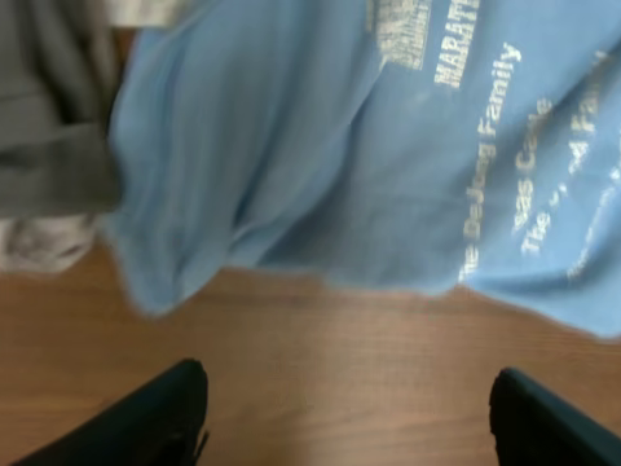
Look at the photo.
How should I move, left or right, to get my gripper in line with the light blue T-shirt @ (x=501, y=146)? right
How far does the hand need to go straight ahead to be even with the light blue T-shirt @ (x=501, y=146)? roughly 5.4 inches
